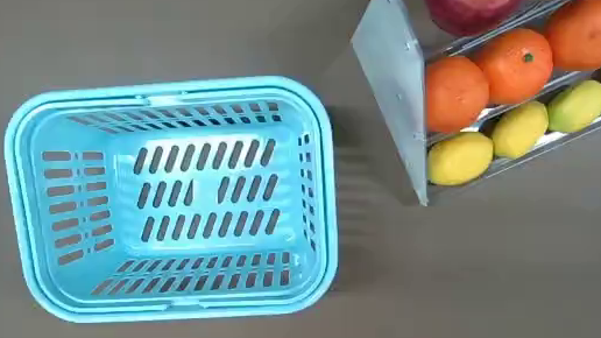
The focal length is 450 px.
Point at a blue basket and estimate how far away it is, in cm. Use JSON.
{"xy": [172, 201], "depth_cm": 62.5}
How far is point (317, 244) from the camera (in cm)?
47.1
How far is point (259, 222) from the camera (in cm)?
62.5
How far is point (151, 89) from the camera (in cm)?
43.1
